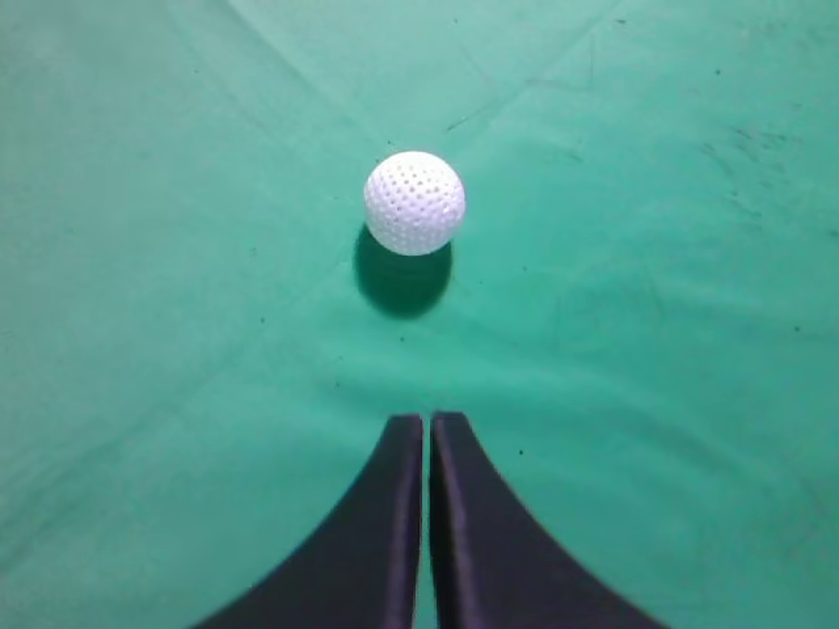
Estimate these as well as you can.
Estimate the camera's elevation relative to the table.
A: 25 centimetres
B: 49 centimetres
A

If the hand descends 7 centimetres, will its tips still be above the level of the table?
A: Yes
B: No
A

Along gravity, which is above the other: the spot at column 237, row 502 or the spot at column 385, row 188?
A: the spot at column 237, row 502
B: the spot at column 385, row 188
B

